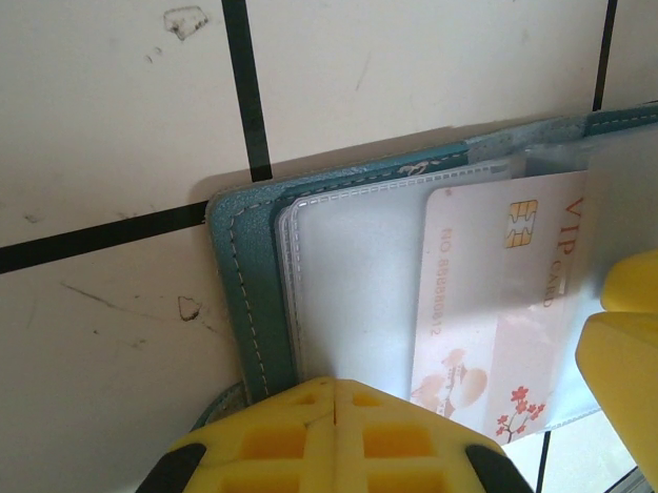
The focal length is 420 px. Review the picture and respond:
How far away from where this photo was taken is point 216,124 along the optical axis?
0.07m

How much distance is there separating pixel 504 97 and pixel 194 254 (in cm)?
8.0

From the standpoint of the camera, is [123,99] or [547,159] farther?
[547,159]

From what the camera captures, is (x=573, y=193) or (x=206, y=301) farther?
(x=573, y=193)

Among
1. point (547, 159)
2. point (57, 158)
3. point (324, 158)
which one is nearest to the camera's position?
point (57, 158)

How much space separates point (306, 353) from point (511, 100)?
0.252 ft

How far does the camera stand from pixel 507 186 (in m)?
0.10

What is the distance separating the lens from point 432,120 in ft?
0.30

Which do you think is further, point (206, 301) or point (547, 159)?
point (547, 159)

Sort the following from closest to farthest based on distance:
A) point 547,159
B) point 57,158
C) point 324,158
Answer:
point 57,158 → point 324,158 → point 547,159

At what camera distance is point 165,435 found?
84 millimetres

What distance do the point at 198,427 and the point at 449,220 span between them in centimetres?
6.9

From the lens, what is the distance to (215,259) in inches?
2.97

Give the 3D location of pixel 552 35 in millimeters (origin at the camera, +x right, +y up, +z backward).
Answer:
(54, 51, -100)

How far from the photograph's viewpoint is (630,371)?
8.3 centimetres

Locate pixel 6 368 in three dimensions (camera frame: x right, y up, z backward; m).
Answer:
(-0.052, -0.020, -0.066)

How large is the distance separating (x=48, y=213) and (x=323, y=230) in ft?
0.15

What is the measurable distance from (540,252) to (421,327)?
3.8 cm

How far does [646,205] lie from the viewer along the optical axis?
0.404 feet

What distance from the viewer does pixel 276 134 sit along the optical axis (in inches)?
2.97

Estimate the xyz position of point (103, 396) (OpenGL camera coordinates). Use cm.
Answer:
(-4.1, -2.8, -7.5)

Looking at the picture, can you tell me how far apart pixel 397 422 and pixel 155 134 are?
62 mm

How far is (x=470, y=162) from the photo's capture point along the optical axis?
0.09 meters
